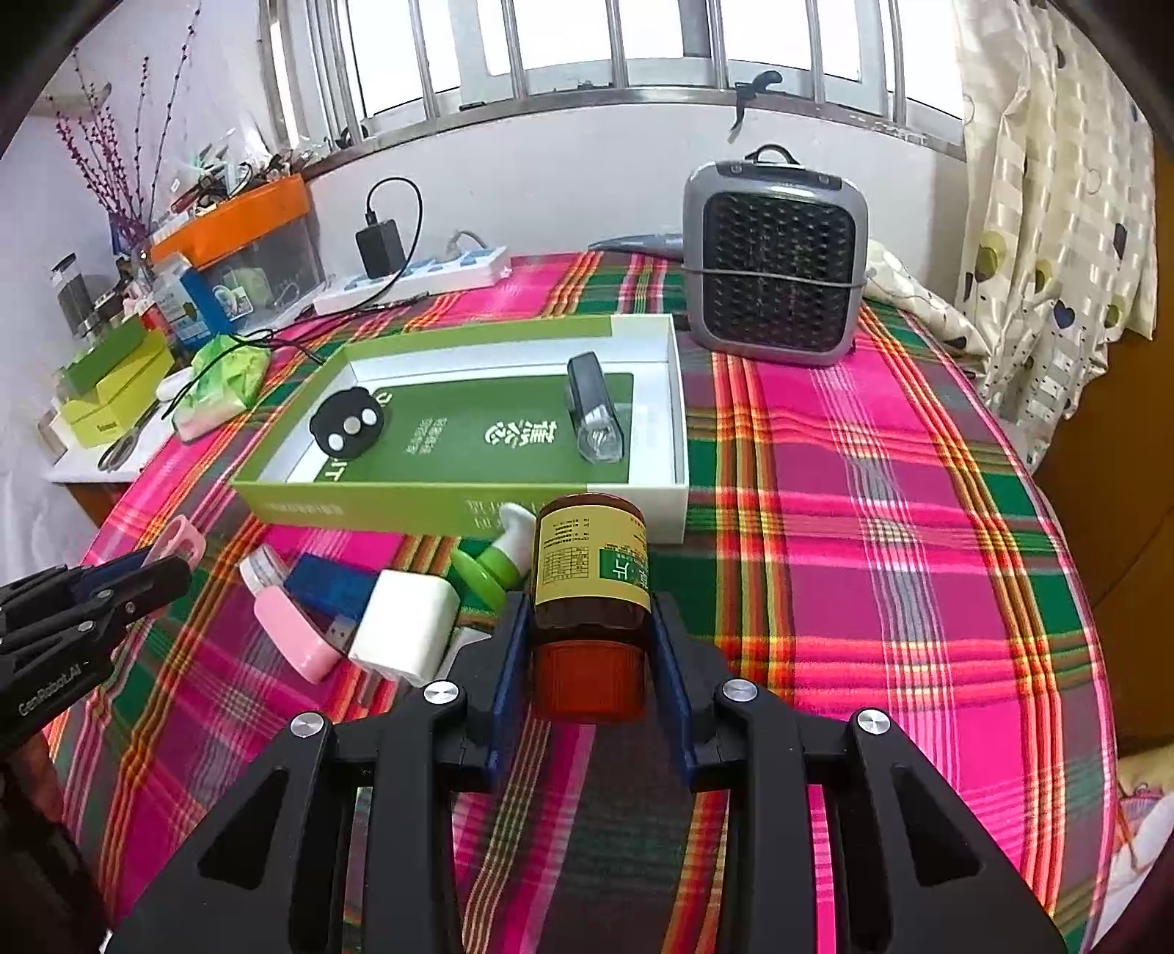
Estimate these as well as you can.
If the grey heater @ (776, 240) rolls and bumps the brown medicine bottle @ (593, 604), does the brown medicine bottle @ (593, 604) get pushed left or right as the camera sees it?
left
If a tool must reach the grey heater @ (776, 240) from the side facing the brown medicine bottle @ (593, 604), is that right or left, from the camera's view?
left
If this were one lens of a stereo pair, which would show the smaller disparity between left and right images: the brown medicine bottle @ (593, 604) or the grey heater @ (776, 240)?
the grey heater
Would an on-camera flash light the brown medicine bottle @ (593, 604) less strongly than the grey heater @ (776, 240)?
no
